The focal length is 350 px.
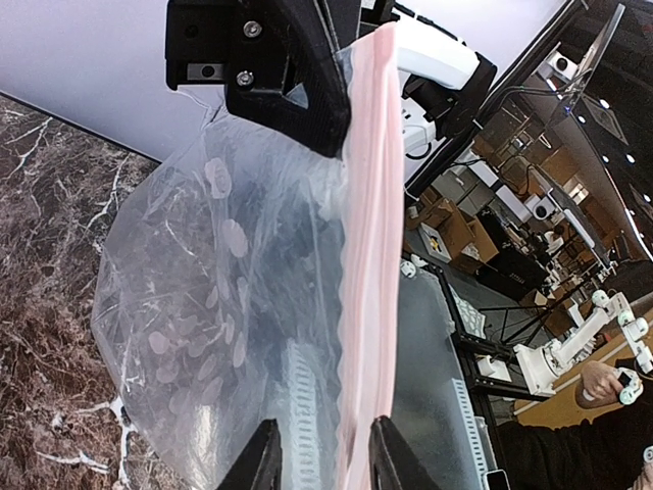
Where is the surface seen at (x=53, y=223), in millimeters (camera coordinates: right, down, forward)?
(-343, -31, 365)

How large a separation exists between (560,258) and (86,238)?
4744 mm

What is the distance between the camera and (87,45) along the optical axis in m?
0.459

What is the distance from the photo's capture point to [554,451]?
672mm

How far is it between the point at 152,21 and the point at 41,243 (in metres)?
0.394

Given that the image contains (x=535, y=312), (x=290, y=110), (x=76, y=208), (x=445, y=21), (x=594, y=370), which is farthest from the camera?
(x=535, y=312)

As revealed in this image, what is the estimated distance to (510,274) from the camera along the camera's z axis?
10.869ft

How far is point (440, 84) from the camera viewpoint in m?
0.369

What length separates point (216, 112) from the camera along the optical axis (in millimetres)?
589

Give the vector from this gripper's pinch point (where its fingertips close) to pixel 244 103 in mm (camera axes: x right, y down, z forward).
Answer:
(-31, -109, 34)

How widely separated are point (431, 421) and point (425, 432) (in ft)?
0.096

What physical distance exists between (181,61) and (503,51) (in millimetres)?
622

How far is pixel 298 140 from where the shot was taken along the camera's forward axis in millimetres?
104

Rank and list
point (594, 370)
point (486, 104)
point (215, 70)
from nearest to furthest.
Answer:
1. point (215, 70)
2. point (486, 104)
3. point (594, 370)

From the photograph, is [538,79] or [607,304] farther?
[607,304]

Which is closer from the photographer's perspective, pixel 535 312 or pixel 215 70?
pixel 215 70

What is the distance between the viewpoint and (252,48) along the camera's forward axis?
0.116 m

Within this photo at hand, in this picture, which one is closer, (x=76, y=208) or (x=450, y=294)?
(x=76, y=208)

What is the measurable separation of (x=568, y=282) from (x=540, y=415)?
262.3cm

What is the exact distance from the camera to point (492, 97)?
1.847 feet

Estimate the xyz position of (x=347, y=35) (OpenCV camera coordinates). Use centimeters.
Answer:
(1.0, -7.1, 10.3)

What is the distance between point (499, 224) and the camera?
3346 mm

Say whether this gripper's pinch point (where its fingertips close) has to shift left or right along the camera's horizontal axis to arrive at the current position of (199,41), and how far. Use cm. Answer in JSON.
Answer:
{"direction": "left", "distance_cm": 5.2}

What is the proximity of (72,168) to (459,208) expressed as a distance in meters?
3.409

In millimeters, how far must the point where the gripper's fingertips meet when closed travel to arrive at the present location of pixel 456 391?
629

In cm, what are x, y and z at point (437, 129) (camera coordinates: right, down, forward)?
(15.7, -15.5, 42.7)

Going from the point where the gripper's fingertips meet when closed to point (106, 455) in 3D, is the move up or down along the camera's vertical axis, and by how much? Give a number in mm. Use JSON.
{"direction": "down", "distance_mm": 142}
